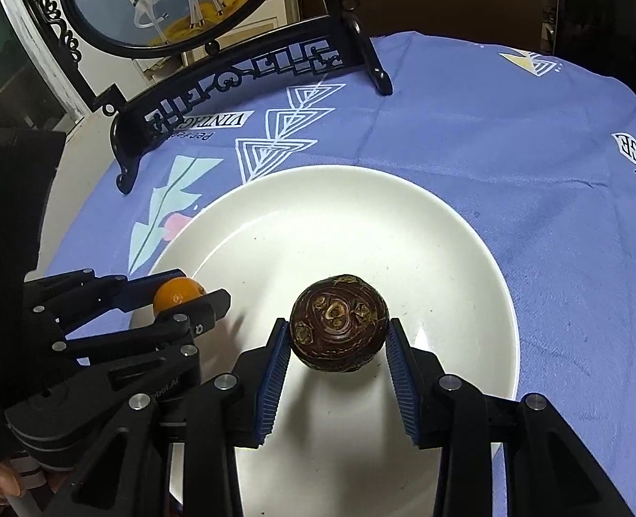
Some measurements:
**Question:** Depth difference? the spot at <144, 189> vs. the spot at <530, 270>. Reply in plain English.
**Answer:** It's 6.9 inches farther away.

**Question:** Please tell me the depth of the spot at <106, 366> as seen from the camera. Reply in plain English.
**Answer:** Close to 3.1 inches.

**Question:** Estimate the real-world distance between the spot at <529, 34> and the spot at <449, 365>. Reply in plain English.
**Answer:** I get 40.7 inches.

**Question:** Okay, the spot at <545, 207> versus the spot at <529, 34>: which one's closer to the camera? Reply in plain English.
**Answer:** The closer one is the spot at <545, 207>.

